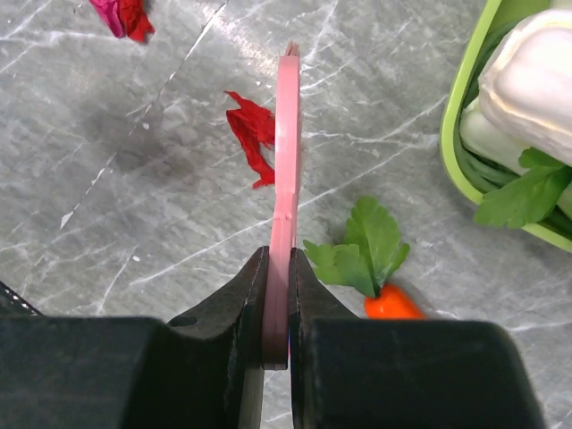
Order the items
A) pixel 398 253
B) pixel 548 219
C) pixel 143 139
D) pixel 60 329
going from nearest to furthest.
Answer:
pixel 60 329, pixel 548 219, pixel 398 253, pixel 143 139

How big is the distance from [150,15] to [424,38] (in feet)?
0.845

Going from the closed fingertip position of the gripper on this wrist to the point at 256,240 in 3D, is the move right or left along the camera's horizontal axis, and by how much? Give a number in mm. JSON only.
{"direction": "left", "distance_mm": 32}

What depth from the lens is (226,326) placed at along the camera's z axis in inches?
2.63

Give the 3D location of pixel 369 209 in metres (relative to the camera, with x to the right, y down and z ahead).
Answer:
(0.073, -0.003, 0.336)

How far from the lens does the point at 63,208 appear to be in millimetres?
377

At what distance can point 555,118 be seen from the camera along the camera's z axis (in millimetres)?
184

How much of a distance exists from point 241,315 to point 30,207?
40.9cm

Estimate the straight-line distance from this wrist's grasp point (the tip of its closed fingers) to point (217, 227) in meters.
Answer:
0.231

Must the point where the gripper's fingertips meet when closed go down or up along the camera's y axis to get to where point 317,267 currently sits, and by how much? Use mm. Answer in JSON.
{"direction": "down", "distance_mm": 33}

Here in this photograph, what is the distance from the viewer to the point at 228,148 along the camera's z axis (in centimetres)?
35.1

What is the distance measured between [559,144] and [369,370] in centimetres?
22.1

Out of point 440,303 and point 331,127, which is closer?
point 331,127

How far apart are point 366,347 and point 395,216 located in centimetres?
33.6

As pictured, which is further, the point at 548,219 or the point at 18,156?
the point at 18,156

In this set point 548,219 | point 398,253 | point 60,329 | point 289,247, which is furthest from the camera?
point 398,253

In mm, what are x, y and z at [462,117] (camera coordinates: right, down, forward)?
(137, -77, 281)

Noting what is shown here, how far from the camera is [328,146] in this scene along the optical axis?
344 millimetres

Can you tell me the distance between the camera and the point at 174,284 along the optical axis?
38.6cm

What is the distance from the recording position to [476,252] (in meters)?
0.355

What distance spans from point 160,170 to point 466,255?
32.5 centimetres

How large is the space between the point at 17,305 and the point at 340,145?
41.0 cm

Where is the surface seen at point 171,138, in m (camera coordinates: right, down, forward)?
(-0.122, -0.075, 0.353)

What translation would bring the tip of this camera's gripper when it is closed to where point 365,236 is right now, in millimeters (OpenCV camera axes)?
(75, 4, 185)

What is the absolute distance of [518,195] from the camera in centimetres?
24.3

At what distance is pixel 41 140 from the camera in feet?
1.192

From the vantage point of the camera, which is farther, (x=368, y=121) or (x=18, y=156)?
(x=18, y=156)
